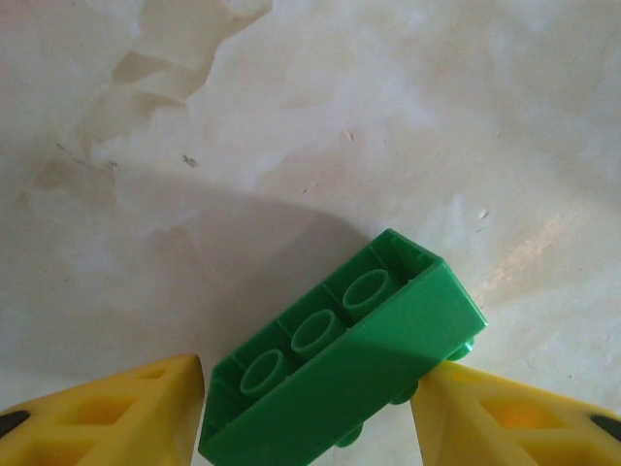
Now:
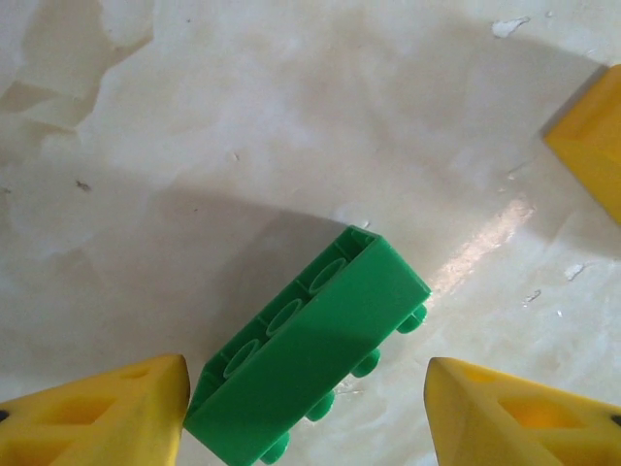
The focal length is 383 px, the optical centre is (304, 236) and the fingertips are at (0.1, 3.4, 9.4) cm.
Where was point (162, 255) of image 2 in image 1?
[265, 237]
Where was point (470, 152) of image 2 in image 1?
[602, 139]
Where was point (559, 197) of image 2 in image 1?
out of view
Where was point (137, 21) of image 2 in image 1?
out of view
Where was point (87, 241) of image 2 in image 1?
[190, 219]
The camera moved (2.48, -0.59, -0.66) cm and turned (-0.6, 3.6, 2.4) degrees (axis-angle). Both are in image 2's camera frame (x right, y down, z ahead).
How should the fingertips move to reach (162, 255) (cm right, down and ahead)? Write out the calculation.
Same point in image 1: (265, 237)
Lens distortion: small
With the camera's turn undone = (265, 237) rotated by (0.6, -3.6, -2.4) degrees = (240, 235)
Disparity in x = 240 - 162 = 78 px
Pixels from centre = 240 - 304 = -64 px
Depth = (focal length * move right - pixels from centre * move ahead) / disparity = (383 * 2.48 - (-64) * (-0.66)) / 78 = (949.84 - 42.24) / 78 = 907.6 / 78 = 11.6 cm
Right of the camera = (x - centre x) * depth / focal length = (162 - 304) * 11.6 / 383 = -4.3 cm
Down from the camera = (y - centre y) * depth / focal length = (255 - 236) * 11.6 / 383 = 0.6 cm
From the fingertips = (right, down, depth) - fingertips = (-4.3, 0.6, 11.6) - (0.1, 3.4, 9.4) = (-4.4, -2.8, 2.2) cm
Is that point where the fingertips would close? no
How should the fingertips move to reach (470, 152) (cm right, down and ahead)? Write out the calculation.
Same point in image 1: (602, 139)
Lens distortion: small
With the camera's turn undone = (602, 139) rotated by (0.6, -3.6, -2.4) degrees = (562, 128)
Disparity in x = 562 - 470 = 92 px
Pixels from centre = 562 - 304 = 258 px
Depth = (focal length * move right - pixels from centre * move ahead) / disparity = (383 * 2.48 - 258 * (-0.66)) / 92 = (949.84 - (-170.28)) / 92 = 1120.12 / 92 = 12.2 cm
Right of the camera = (x - centre x) * depth / focal length = (470 - 304) * 12.2 / 383 = 5.3 cm
Down from the camera = (y - centre y) * depth / focal length = (152 - 236) * 12.2 / 383 = -2.7 cm
From the fingertips = (right, down, depth) - fingertips = (5.3, -2.7, 12.2) - (0.1, 3.4, 9.4) = (5.2, -6.1, 2.8) cm
Is that point where the fingertips would close? no
